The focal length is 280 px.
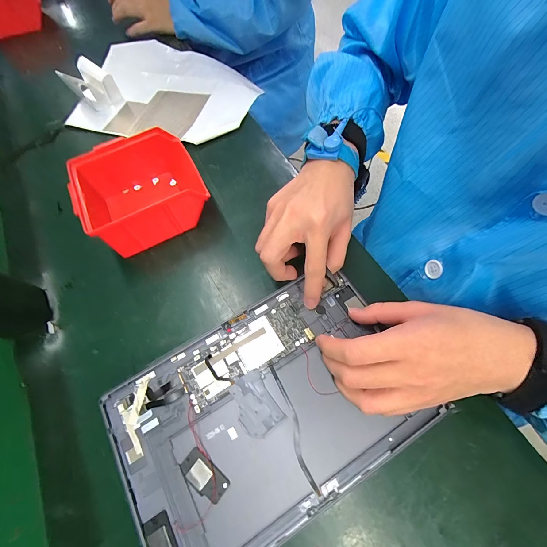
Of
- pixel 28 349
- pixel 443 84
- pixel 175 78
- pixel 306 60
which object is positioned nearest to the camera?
pixel 443 84

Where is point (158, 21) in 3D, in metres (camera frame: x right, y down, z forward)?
(-0.228, -0.498, 0.545)

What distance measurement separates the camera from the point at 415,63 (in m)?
0.292

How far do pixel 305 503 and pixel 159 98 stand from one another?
0.587 meters

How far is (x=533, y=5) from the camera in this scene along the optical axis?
0.176 meters

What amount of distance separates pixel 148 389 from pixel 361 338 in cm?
19.3

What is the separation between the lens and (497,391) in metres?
0.204

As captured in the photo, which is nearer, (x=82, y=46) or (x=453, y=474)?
(x=453, y=474)

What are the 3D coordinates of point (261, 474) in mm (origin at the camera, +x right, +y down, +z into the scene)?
(-10, 162, 221)

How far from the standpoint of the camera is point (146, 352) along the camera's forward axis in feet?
0.944

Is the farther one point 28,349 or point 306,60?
point 306,60

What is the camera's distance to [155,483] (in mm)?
221

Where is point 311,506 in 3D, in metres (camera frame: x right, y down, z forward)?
(0.029, 0.176, 0.209)

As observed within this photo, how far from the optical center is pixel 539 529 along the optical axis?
0.217 m

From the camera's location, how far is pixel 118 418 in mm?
241

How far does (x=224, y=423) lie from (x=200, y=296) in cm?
13.4

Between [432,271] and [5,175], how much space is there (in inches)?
23.38

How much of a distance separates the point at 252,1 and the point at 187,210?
0.485 m

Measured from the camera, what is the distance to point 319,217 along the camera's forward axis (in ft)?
0.776

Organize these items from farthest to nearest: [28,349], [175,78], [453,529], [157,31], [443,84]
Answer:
[157,31], [175,78], [28,349], [443,84], [453,529]

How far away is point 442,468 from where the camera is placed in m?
0.236

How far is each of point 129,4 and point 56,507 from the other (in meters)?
0.760

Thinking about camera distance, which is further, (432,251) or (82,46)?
(82,46)
